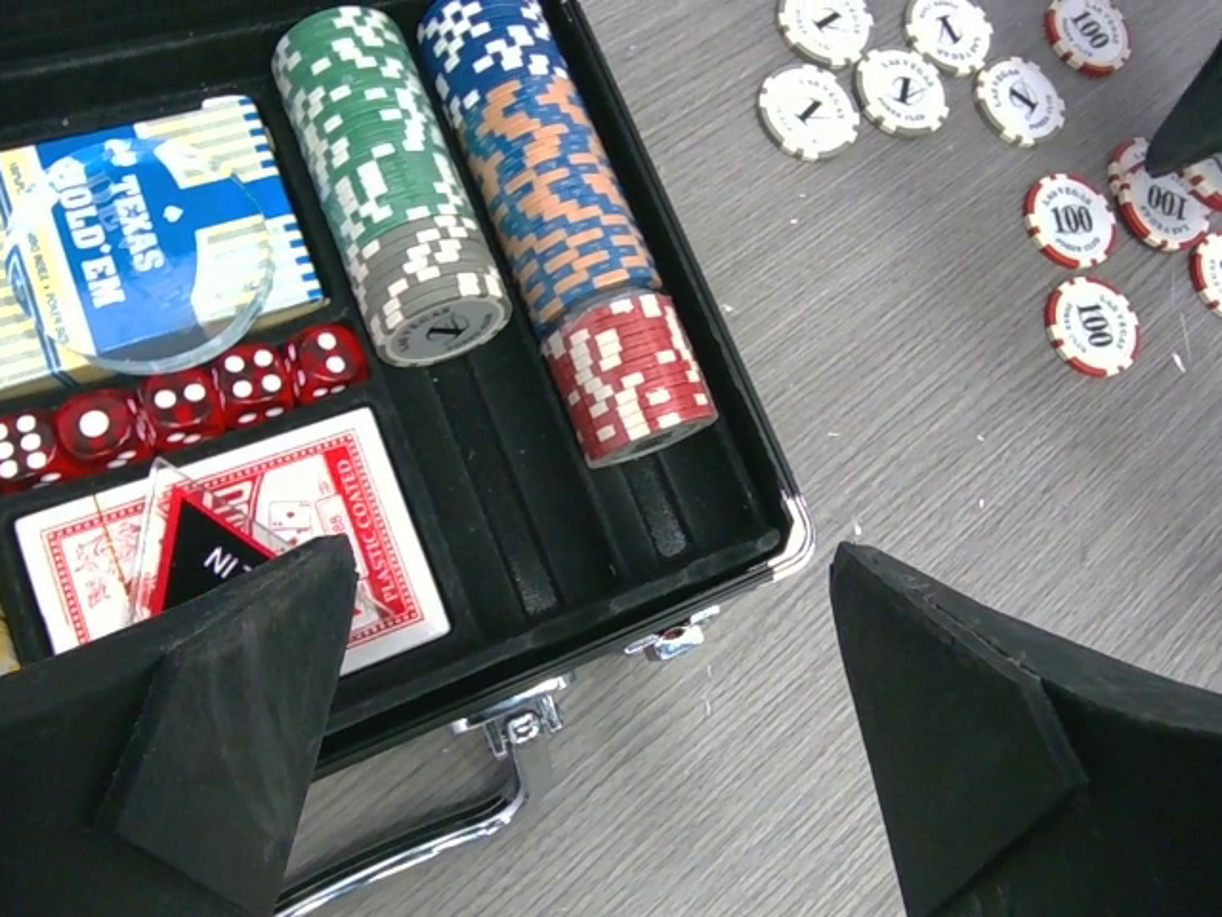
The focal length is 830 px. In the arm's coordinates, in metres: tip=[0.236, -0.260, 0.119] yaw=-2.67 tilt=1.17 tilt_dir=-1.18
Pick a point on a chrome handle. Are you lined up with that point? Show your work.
Chrome handle: pixel (518, 721)
Where the gripper would land if it went straight down: (530, 612)
Offset right in the picture ≈ -0.005 m
Offset up in the picture ≈ -0.029 m
Picture right, in the arm's axes = (cos(yaw), sin(yaw)) = (cos(-2.67), sin(-2.67)) = (-0.891, -0.454)
Picture up, in the arm's axes = (-sin(yaw), cos(yaw)) = (0.454, -0.891)
Move = offset right × picture right + offset up × picture up = -0.005 × (-0.891, -0.454) + (-0.029) × (0.454, -0.891) = (-0.009, 0.028) m
Target = tip + move = (0.236, -0.260) + (-0.009, 0.028) = (0.227, -0.232) m
Length of the move = √((-0.009)² + 0.028²) = 0.029 m
Lined up (within 0.02 m)? 0.029 ≥ 0.02, so no
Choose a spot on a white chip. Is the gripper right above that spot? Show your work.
White chip: pixel (804, 104)
Where the gripper would land if it went straight down: (530, 612)
Offset right in the picture ≈ 0.097 m
Offset up in the picture ≈ 0.190 m
Picture right, in the arm's axes = (cos(yaw), sin(yaw)) = (cos(-2.67), sin(-2.67)) = (-0.891, -0.454)
Picture up, in the arm's axes = (-sin(yaw), cos(yaw)) = (0.454, -0.891)
Move = offset right × picture right + offset up × picture up = 0.097 × (-0.891, -0.454) + 0.190 × (0.454, -0.891) = (0.000, -0.213) m
Target = tip + move = (0.236, -0.260) + (0.000, -0.213) = (0.236, -0.473) m
Length of the move = √(0.000² + (-0.213)²) = 0.213 m
Lined up (within 0.02 m)? 0.213 ≥ 0.02, so no
